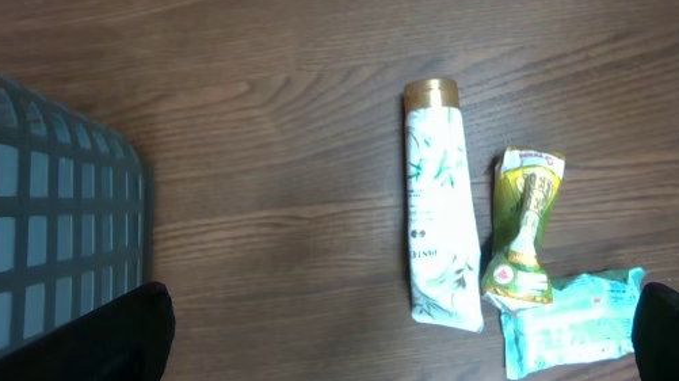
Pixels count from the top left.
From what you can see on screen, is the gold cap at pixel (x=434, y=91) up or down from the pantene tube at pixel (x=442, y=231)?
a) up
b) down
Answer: a
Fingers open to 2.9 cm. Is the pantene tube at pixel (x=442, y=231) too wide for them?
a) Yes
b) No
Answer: a
